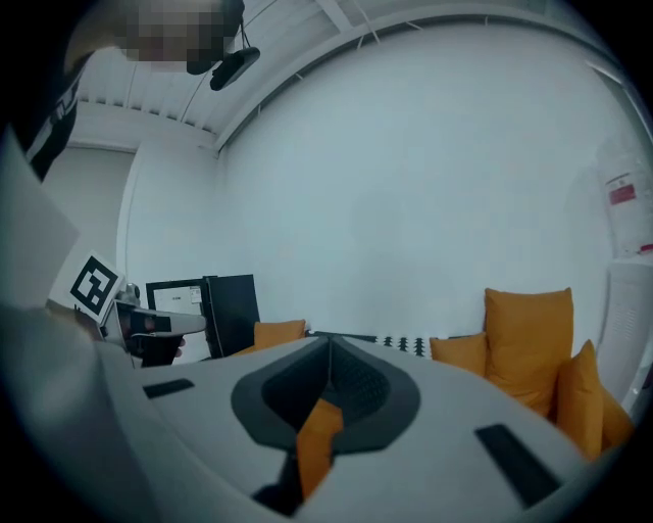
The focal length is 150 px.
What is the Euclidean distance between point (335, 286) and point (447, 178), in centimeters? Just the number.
69.0

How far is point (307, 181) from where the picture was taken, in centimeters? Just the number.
83.0

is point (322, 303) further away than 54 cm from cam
Yes

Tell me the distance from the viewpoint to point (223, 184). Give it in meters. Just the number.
1.390

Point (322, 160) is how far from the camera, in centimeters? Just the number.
77.1

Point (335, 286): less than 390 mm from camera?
No

